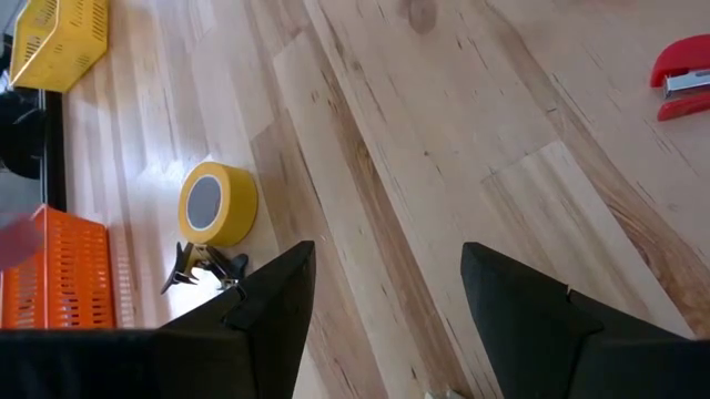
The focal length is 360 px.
From the camera's view, would pushing the red stapler on its left side make it slide toward the yellow tape roll? Format: JSON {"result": "no"}
In a Ken Burns effect going from the yellow tape roll to the red stapler, does the view drift left or right? Format: JSON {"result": "right"}
A rangefinder aimed at the yellow tape roll accidentally measured the red stapler instead. Is the resulting reading for the yellow tape roll too high or too low? Format: JSON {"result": "too low"}
Would the yellow tape roll need a longer hook than the red stapler to pull it in to the camera? Format: JSON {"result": "yes"}
